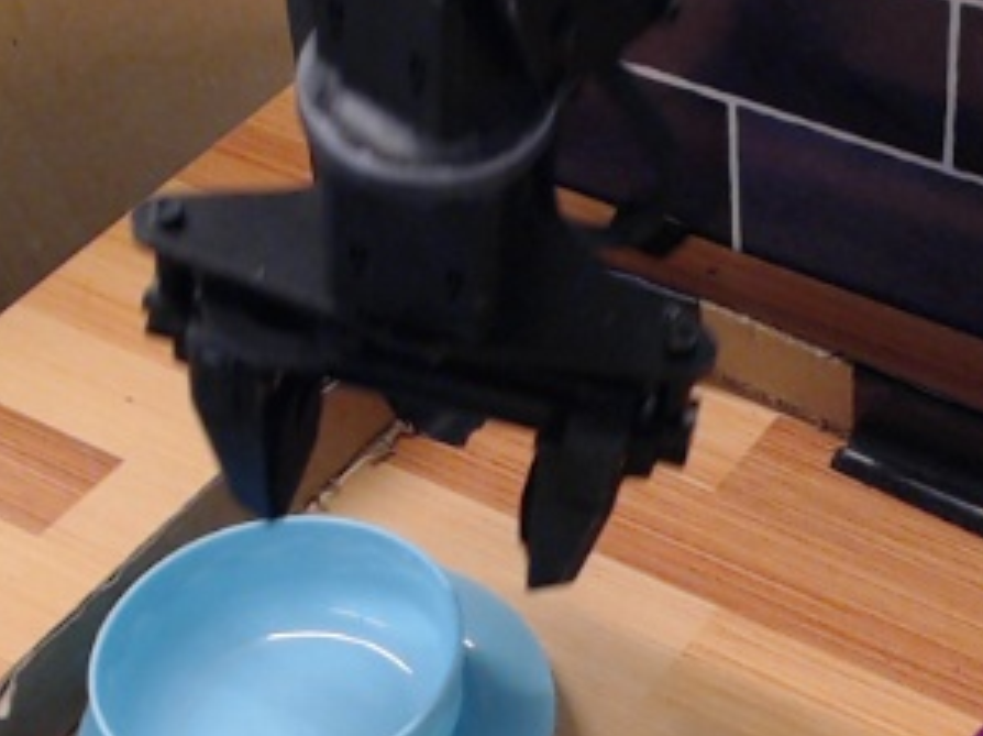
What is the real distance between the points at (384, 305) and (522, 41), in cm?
6.9
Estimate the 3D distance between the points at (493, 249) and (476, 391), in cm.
4.3
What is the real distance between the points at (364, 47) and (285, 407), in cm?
10.1
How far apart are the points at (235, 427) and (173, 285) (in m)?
0.03
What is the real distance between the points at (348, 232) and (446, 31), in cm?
5.3
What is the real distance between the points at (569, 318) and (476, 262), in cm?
2.8
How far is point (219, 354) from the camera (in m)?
0.35
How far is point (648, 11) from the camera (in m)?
0.30
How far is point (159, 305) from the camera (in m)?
0.36
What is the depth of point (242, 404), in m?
0.36
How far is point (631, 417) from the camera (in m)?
0.35
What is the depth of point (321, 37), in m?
0.30
